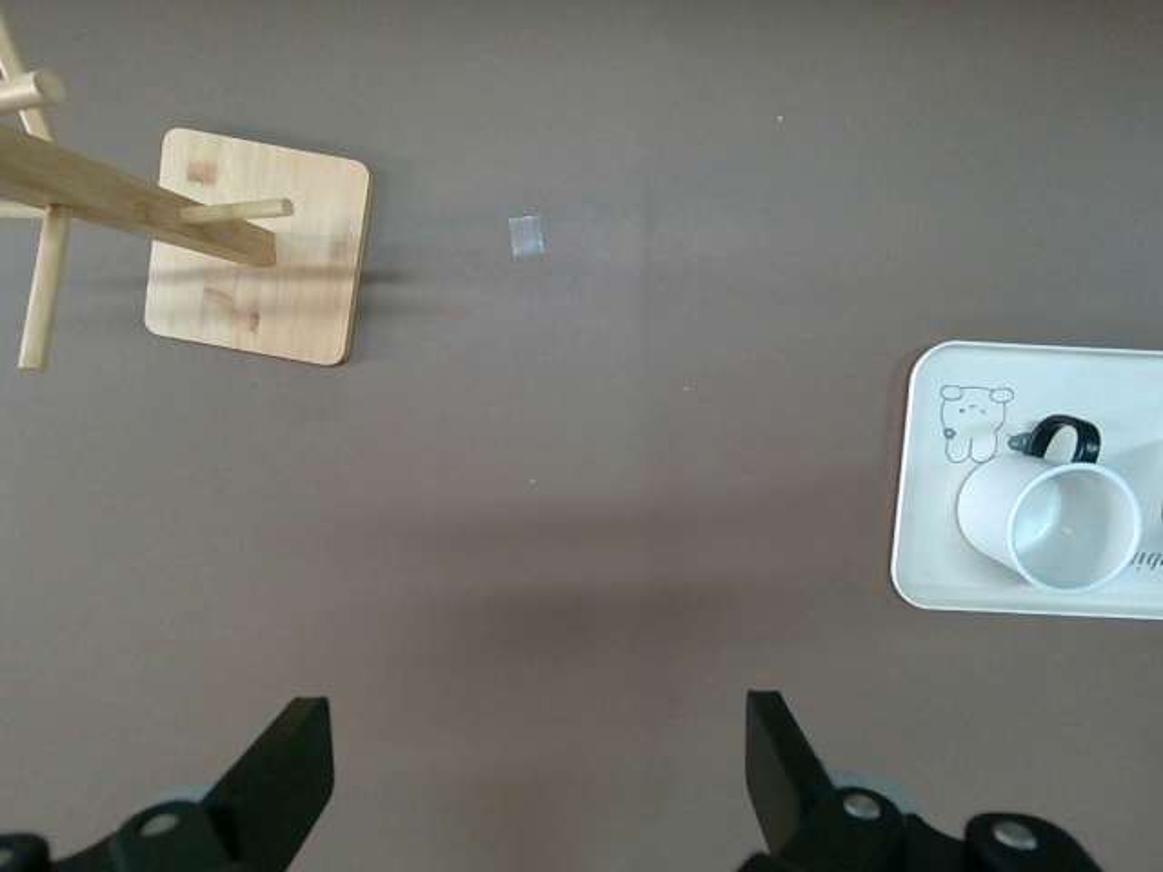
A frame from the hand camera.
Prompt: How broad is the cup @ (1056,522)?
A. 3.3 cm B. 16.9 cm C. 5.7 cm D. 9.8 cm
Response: D

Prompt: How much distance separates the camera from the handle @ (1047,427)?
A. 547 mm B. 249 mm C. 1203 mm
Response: A

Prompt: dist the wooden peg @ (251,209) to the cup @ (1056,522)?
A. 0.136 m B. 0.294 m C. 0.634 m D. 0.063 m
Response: C

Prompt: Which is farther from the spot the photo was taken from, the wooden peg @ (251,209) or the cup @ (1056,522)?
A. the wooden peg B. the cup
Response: B

